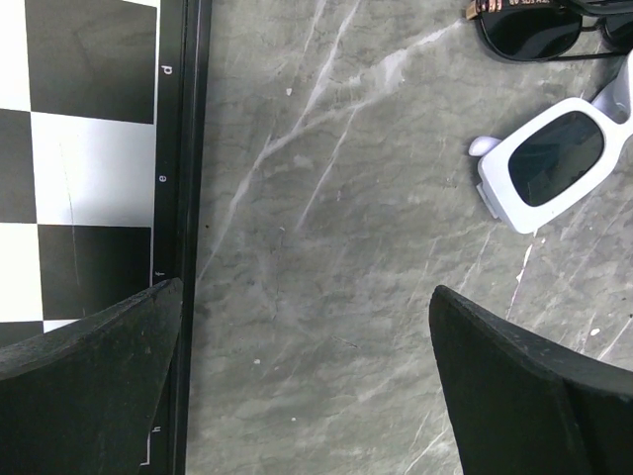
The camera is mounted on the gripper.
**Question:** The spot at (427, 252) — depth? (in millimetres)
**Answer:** Close to 221mm.

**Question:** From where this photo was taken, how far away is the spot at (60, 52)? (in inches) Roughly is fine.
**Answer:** The camera is 5in from the spot at (60, 52).

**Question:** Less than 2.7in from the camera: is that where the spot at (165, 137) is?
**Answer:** no

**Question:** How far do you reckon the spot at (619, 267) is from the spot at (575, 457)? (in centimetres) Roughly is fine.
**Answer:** It comes to 27cm.

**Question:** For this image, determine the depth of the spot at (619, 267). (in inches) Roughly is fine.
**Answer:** 11in.

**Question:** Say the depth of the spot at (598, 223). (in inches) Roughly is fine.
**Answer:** It's about 10in away.

